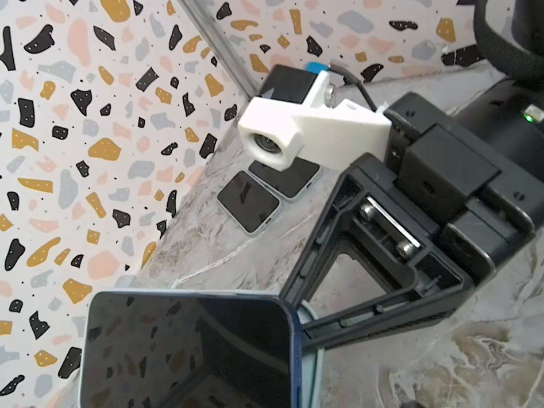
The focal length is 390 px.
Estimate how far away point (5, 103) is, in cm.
62.3
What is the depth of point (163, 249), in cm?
75.9
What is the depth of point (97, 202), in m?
0.734
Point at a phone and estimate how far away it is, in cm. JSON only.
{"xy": [244, 196], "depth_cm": 67.7}
